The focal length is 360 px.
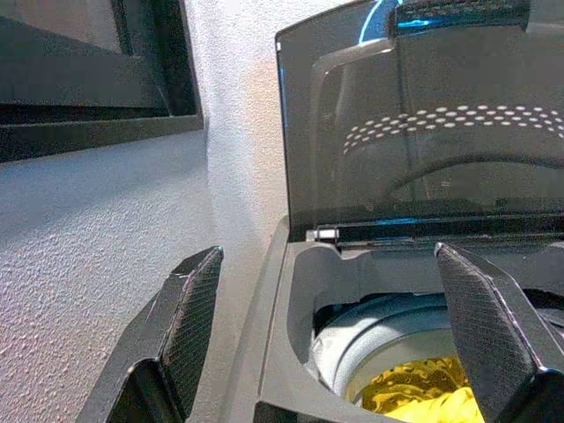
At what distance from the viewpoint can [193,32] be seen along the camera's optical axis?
0.578m

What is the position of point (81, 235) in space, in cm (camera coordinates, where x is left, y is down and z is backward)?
(17.4, 2.2, -30.6)

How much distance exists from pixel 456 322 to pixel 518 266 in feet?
1.496

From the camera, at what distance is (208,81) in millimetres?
612

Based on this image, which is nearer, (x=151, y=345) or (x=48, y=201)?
(x=151, y=345)

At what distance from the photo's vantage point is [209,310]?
9.9 cm

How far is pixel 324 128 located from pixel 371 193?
106mm

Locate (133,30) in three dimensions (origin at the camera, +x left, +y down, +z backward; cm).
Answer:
(20.6, -24.3, -48.5)

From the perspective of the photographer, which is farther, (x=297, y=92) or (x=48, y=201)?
(x=297, y=92)

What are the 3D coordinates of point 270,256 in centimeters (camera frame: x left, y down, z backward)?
(1.9, 5.8, -44.9)

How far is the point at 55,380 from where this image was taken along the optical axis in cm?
26.8

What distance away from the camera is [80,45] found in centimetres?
35.1

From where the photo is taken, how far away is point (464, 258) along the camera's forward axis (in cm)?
9.9

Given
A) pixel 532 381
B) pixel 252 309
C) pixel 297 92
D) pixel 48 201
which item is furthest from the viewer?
pixel 297 92

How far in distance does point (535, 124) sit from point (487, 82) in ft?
0.271

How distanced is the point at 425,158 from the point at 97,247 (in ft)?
1.265

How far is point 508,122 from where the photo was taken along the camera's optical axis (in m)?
0.433

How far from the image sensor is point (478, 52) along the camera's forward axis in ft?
1.322

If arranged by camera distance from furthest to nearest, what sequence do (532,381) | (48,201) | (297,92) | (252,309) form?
(297,92)
(252,309)
(48,201)
(532,381)

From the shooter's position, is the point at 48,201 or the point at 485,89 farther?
the point at 485,89

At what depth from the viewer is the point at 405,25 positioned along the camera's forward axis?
1.320 ft

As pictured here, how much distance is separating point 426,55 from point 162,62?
1.231 feet

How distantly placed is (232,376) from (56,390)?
13.1 centimetres
